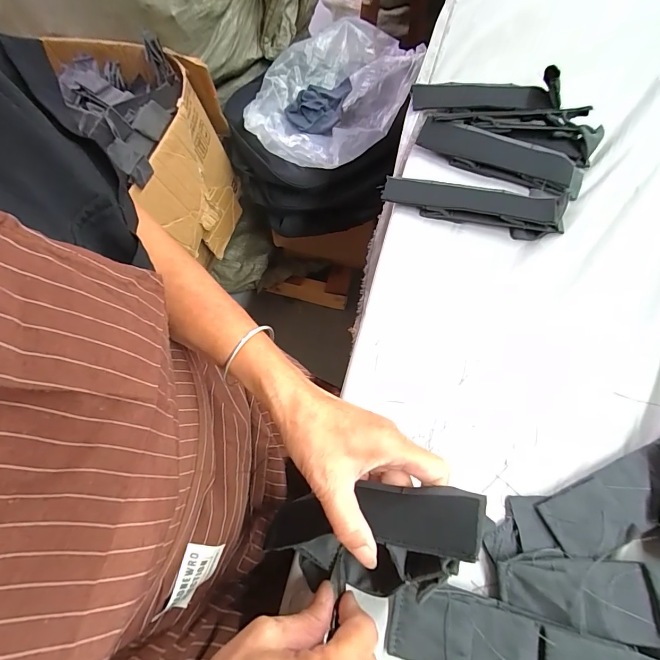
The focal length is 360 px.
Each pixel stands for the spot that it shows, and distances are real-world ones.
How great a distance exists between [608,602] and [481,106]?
51.4 cm

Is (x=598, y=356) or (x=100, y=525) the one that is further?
(x=598, y=356)

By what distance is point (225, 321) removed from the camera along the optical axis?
10.69 inches

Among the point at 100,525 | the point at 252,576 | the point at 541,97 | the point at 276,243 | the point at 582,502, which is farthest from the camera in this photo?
the point at 276,243

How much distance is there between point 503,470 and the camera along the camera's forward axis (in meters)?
0.299

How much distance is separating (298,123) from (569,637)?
0.990 metres

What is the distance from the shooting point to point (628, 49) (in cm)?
49.8

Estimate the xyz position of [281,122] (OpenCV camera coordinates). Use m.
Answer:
(-0.119, -0.506, 0.877)

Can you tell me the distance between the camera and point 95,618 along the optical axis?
0.543 ft

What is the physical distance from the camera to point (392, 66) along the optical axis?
2.632 ft

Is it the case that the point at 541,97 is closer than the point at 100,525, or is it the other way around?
the point at 100,525

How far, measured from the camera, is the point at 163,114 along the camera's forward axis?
70.8 cm

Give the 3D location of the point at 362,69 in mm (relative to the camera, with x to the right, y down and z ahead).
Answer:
(76, -617, 854)

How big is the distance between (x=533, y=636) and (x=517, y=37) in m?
0.634

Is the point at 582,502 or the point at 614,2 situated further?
the point at 614,2

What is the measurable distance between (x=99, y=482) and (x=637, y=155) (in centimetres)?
60.9

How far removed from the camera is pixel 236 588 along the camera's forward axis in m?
0.324

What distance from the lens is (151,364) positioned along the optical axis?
0.198 m

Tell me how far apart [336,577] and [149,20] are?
3.485 feet

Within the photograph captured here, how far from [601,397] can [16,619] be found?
1.335 feet

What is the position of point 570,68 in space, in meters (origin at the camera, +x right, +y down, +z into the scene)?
(0.319, -0.348, 0.478)

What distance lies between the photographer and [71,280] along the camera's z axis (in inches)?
6.54

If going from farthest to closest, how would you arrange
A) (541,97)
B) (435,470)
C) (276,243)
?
1. (276,243)
2. (541,97)
3. (435,470)
